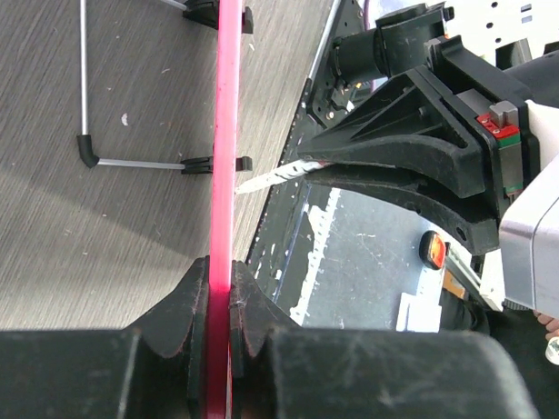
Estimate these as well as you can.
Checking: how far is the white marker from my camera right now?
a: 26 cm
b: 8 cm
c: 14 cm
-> a
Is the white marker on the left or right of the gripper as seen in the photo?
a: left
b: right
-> b
